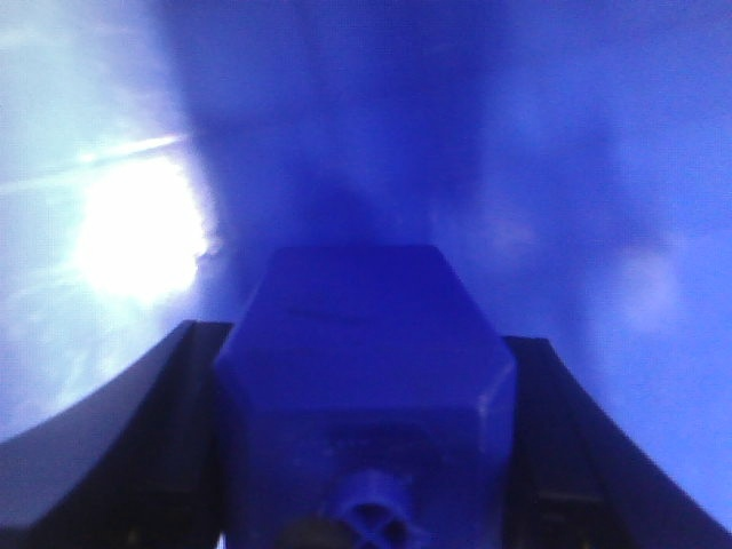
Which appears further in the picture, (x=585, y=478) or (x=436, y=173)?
(x=436, y=173)

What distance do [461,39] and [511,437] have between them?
0.332 feet

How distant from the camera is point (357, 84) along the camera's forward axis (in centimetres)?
14.2

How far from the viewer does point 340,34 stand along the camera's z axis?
0.140m

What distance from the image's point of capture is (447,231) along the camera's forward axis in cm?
14.9

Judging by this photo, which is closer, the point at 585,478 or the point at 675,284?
the point at 585,478

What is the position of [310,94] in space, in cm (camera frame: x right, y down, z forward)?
(-1.1, -3.9, 14.1)

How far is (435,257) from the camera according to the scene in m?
0.137

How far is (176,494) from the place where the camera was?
0.071 m

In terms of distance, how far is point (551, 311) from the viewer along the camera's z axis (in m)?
0.152

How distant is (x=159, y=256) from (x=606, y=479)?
11.0 cm

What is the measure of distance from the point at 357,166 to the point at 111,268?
6.7cm

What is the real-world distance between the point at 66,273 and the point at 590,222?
0.439 ft

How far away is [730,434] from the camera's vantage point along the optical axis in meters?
0.160

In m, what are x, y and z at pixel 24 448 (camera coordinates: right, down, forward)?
(-0.040, 0.024, 0.069)

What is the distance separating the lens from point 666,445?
15.8 cm

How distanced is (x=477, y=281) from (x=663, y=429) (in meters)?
0.067

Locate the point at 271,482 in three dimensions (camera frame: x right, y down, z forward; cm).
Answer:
(-1.1, 3.2, 7.8)

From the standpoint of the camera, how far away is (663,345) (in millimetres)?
154

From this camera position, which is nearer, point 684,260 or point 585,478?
point 585,478

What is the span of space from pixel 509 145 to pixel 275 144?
0.060m
